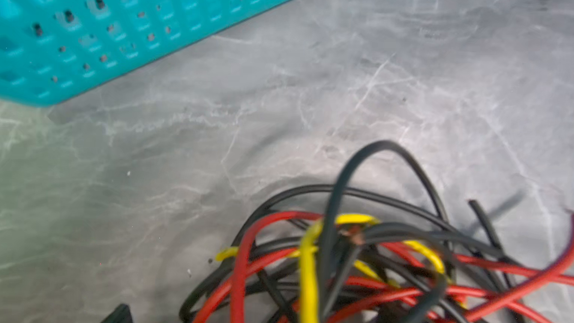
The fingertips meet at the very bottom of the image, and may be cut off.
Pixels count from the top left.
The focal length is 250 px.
How far laterally do the gripper fingers have to travel to be aligned with the teal basket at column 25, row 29? Give it in m.
left by 0.074

The teal basket: how far in front of the fingers, along the direction the hand points? Give it in m.
0.030

